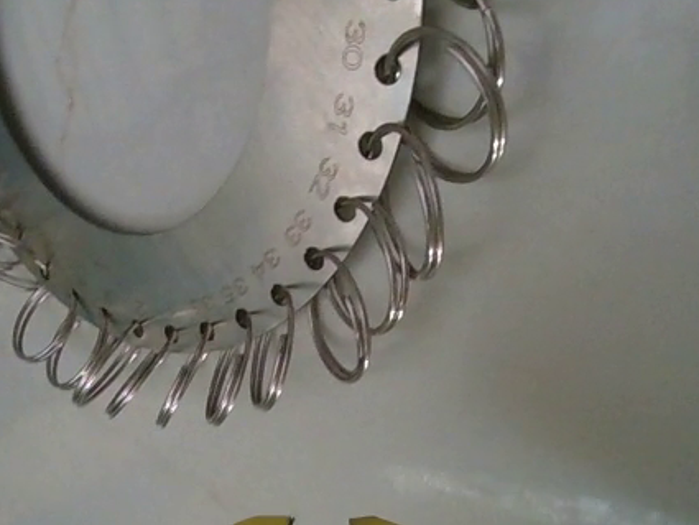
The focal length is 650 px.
how much further back is the point at [127, 214] compared to the point at [293, 112] By about 3.0 cm.
Can you tell me which is farther away, the point at [665, 15] or the point at [240, 392]? The point at [240, 392] lies farther out.
Depth of the point at [35, 27] minus depth of the point at [410, 501]? The point at [35, 27] is 2.6 cm farther back.
At what distance from the camera does the point at [226, 341] appear? 13.5 cm from the camera.
How far from the point at [35, 27] is the point at [410, 501]? The distance is about 13.1 cm.
Distance of the point at [226, 341] relative to the point at [240, 392]? Roughly 1.2 cm in a straight line.
